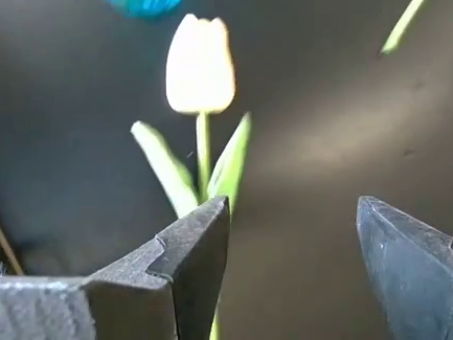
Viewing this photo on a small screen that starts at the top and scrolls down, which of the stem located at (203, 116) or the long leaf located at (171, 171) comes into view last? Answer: the long leaf
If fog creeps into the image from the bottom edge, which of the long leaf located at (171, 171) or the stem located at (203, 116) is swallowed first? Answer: the long leaf
